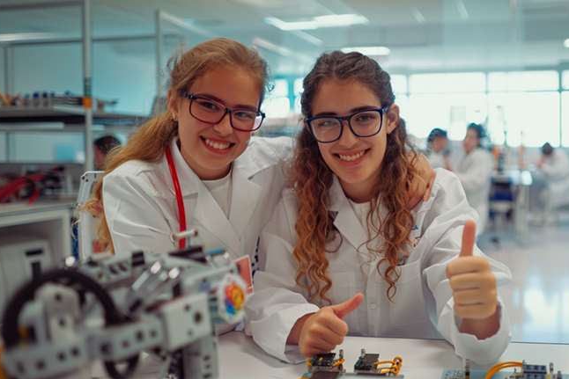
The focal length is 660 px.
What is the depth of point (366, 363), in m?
1.265
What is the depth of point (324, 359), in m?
1.302
